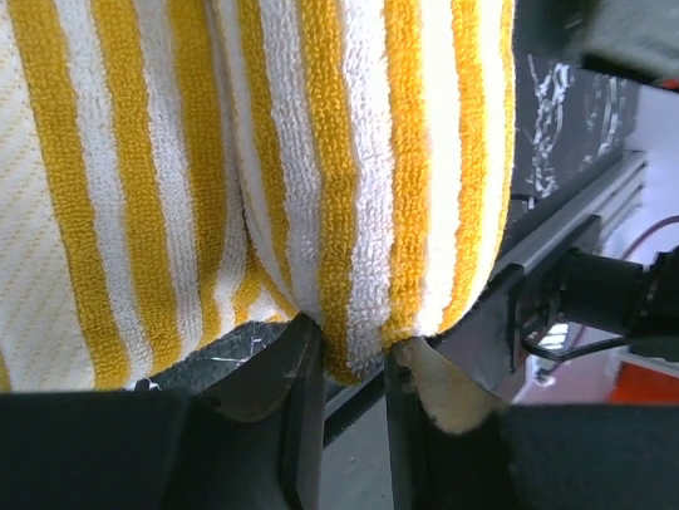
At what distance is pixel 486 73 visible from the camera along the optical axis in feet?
0.337

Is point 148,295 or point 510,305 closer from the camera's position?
point 148,295

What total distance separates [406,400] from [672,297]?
13.70 inches

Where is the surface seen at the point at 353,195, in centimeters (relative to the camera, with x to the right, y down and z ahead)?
(0.3, -1.2, 10.0)

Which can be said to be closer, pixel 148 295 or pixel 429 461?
pixel 429 461

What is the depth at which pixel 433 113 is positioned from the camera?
0.326 ft

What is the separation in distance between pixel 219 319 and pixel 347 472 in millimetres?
149

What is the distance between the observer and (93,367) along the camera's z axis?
0.126 meters

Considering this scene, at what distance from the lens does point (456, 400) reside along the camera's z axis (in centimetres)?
7.7

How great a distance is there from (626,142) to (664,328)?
14.62 inches

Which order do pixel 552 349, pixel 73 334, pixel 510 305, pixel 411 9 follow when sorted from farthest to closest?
pixel 552 349, pixel 510 305, pixel 73 334, pixel 411 9

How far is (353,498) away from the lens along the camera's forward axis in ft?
0.852

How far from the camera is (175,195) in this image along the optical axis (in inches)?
4.91

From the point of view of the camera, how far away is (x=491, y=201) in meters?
0.113

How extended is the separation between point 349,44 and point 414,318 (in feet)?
0.195

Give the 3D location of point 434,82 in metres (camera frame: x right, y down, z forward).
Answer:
(0.019, -0.035, 0.097)

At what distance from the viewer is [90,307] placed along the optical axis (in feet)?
0.404

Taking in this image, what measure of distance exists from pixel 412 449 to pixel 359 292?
0.132 ft

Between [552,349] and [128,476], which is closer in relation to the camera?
[128,476]

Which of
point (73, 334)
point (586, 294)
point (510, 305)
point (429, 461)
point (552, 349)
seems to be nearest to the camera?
point (429, 461)

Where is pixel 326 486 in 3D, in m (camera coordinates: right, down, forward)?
(-0.006, 0.115, 0.242)

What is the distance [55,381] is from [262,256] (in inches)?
2.35

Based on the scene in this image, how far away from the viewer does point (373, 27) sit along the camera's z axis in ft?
0.295
